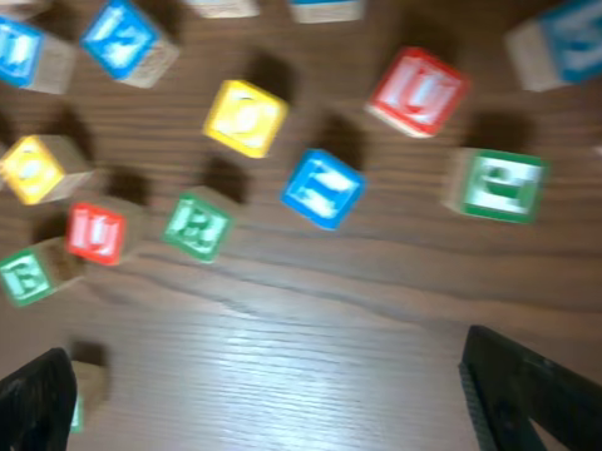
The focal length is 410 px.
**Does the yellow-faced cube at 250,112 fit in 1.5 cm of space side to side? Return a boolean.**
false

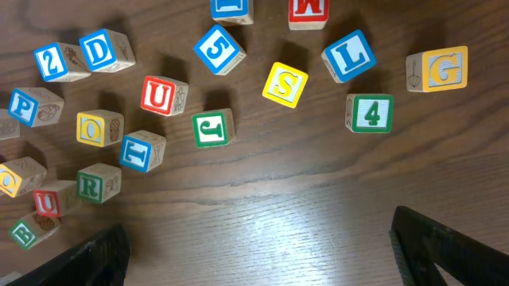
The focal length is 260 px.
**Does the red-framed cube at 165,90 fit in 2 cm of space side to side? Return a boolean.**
false

